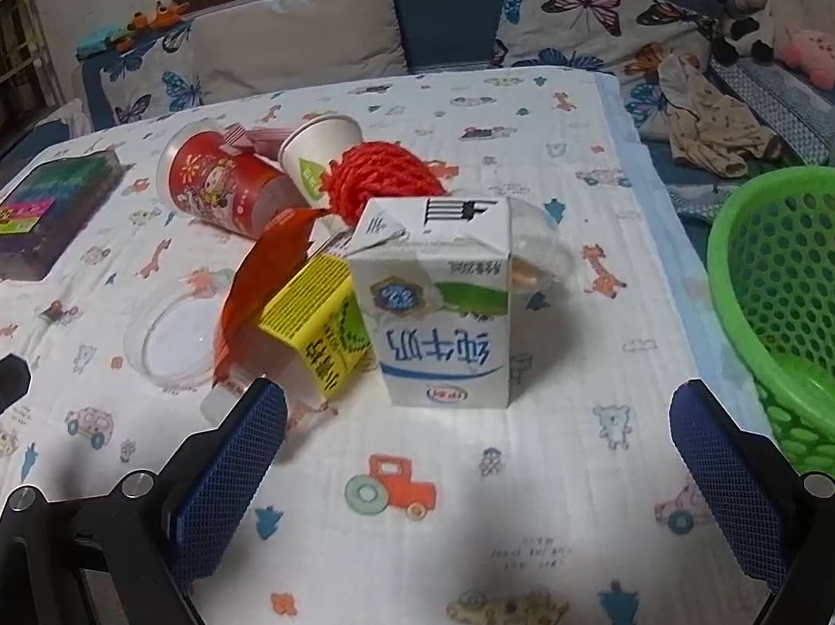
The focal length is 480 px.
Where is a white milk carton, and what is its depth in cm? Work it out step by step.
Position in the image: (429, 261)
Edge pixels: (357, 301), (508, 303)
Size in the image = √((508 - 357)² + (303 - 301)²) = 151 px
Physical size ≈ 6.2 cm
Distance from the camera = focal length · physical size / size in the image = 480 · 6.2 / 151 = 19.7 cm
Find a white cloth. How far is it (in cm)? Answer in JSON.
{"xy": [347, 616], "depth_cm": 15.8}
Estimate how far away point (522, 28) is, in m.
1.146
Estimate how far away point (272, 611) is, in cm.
15.6
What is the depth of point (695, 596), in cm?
15.4
